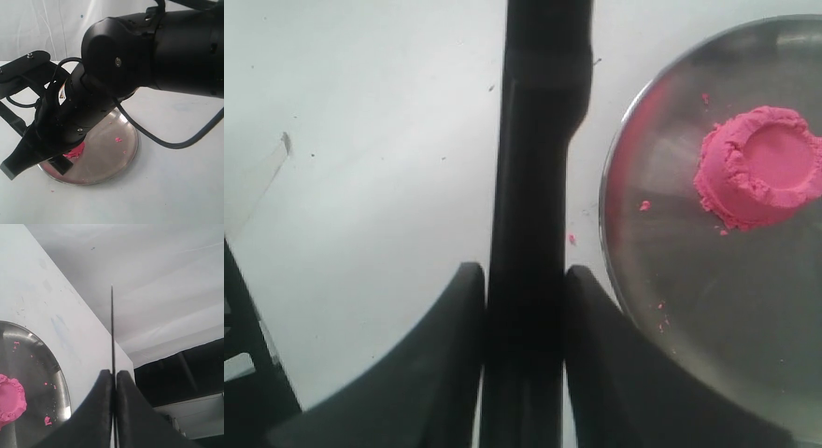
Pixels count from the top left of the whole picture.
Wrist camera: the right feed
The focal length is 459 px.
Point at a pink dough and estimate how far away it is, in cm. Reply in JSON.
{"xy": [762, 168], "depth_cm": 28.9}
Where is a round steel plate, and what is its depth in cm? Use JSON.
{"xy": [664, 281], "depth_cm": 31.2}
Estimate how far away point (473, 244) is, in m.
0.336
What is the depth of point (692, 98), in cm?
33.8
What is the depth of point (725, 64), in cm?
33.7
